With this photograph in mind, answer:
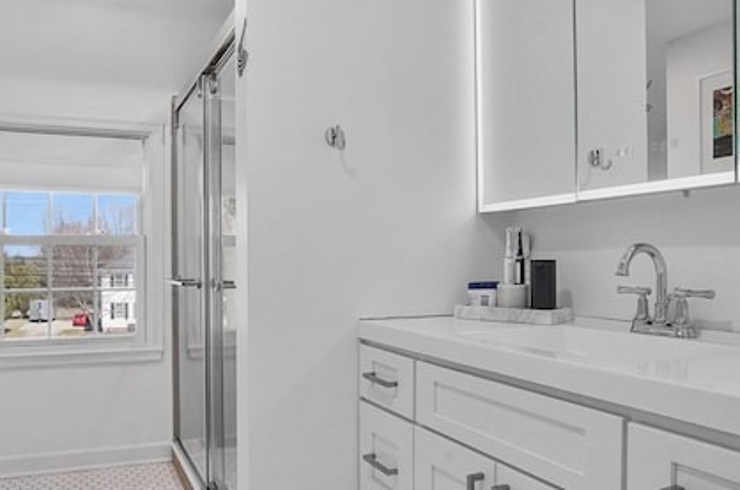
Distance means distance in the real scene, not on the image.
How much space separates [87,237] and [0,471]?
127 cm

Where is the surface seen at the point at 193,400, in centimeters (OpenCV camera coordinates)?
(-85, 75, 283)

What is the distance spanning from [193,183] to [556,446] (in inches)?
85.2

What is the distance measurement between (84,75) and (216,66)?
1.16m

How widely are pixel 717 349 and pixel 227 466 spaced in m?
1.67

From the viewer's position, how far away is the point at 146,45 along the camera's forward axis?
123 inches

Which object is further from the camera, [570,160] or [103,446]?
[103,446]

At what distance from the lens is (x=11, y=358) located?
294 centimetres

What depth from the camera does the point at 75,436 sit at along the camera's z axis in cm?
306

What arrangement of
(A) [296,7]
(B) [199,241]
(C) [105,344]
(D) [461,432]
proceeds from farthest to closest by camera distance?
(C) [105,344] > (B) [199,241] > (A) [296,7] > (D) [461,432]

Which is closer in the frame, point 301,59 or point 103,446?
point 301,59

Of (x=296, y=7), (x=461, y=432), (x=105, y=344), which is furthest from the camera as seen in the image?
(x=105, y=344)

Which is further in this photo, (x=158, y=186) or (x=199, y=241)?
(x=158, y=186)

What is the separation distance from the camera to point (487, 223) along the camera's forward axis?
6.76 feet

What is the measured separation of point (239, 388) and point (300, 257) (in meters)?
0.42

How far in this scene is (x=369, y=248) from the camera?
1.84 meters

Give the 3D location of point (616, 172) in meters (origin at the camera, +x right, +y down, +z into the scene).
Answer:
(0.64, -0.19, 1.67)

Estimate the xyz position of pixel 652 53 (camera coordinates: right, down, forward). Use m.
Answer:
(0.70, -0.48, 1.61)

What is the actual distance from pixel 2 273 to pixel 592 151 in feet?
9.52

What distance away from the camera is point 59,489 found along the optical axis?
2798 millimetres

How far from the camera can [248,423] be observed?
5.53 ft

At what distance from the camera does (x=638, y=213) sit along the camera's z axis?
1.72m

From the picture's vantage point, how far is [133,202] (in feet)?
10.9
